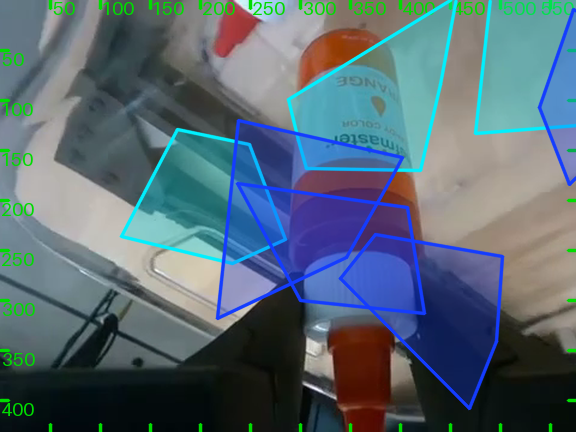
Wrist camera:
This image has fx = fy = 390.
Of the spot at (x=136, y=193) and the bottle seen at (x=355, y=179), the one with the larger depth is the spot at (x=136, y=193).
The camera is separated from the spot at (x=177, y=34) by 17 centimetres.
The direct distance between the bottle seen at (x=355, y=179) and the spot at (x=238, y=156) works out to 12 centimetres.
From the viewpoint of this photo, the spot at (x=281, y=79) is 18 centimetres away.
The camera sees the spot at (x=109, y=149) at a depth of 21 centimetres.
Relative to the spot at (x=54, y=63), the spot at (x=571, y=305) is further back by 5 centimetres.
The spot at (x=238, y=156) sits 20 centimetres from the camera.
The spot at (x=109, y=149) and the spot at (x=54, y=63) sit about 5 centimetres from each other.
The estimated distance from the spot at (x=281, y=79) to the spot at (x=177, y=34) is 5 centimetres.
